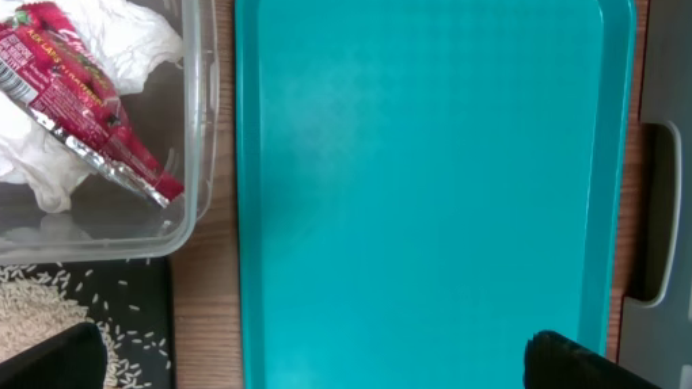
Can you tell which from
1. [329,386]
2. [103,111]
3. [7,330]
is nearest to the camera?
[103,111]

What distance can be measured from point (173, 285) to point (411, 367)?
0.20 meters

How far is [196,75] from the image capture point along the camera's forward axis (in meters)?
0.20

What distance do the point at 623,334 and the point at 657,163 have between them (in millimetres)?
154

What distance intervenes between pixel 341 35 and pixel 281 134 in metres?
0.08

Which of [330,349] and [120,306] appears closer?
[120,306]

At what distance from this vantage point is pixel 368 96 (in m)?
0.32

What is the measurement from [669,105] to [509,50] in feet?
0.44

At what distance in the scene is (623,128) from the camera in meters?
0.36

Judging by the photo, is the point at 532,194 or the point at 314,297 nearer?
the point at 314,297

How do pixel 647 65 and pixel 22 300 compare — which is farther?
pixel 647 65

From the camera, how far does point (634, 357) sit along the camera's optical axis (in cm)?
40.0

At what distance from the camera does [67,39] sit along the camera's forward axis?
245mm

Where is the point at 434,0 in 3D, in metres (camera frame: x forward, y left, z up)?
(0.321, -0.064, 0.140)

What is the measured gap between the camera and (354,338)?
0.34 metres

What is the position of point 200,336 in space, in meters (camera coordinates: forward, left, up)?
(0.318, 0.107, -0.105)

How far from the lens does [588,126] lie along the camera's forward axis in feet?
1.21

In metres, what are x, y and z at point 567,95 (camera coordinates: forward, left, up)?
(0.359, -0.175, 0.079)

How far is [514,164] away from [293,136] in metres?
0.18

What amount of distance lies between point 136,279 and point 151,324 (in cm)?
3.5

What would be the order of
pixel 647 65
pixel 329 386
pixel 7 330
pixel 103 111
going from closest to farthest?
pixel 103 111, pixel 7 330, pixel 329 386, pixel 647 65

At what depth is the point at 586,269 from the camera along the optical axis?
0.38 meters

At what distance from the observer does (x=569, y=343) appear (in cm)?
8.7
